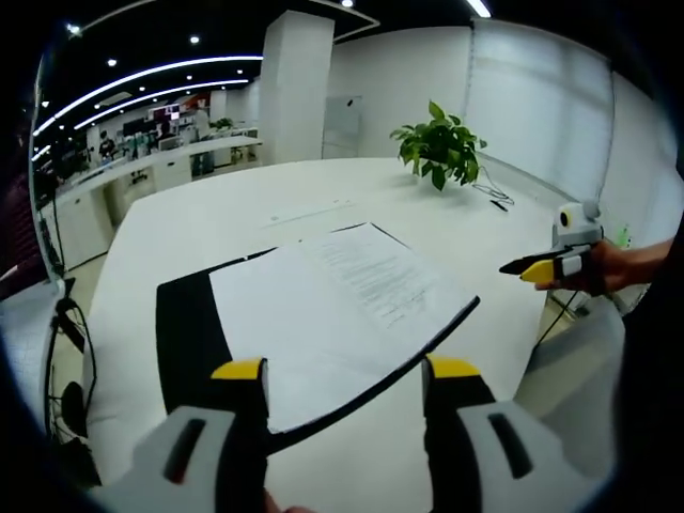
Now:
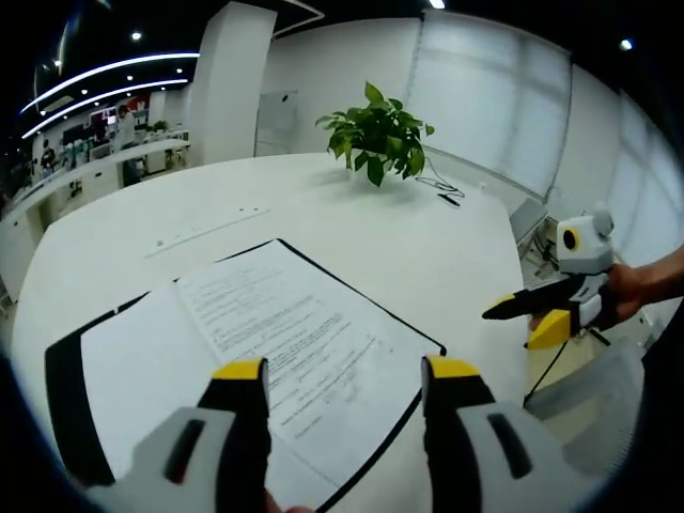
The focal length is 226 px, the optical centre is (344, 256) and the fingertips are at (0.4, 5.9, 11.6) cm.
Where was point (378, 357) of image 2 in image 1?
[438, 292]
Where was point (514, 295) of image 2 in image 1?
[523, 258]
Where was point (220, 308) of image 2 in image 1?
[338, 257]
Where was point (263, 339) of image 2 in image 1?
[367, 276]
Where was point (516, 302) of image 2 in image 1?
[524, 262]
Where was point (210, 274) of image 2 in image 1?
[325, 239]
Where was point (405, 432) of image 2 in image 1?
[453, 335]
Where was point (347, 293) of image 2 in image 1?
[418, 258]
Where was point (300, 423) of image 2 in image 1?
[391, 317]
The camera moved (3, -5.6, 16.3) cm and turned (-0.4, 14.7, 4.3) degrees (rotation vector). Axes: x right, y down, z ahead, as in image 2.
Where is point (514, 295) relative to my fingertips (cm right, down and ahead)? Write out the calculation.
In image 1: (523, 258)
Lens distortion: too large to triangulate
Depth: about 21.5 cm
Right of the camera: about 20.7 cm
Down from the camera: about 4.7 cm
Offset = (right, down, depth) - fingertips = (20.7, 4.7, 21.5) - (0.4, 5.9, 11.6) = (20.3, -1.2, 9.9) cm
Between the fingers? no
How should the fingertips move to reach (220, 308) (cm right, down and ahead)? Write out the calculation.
In image 1: (338, 257)
Lens distortion: too large to triangulate
Depth: about 22.9 cm
Right of the camera: about -14.4 cm
Down from the camera: about 6.0 cm
Offset = (right, down, depth) - fingertips = (-14.4, 6.0, 22.9) - (0.4, 5.9, 11.6) = (-14.8, 0.1, 11.3) cm
Between the fingers? no
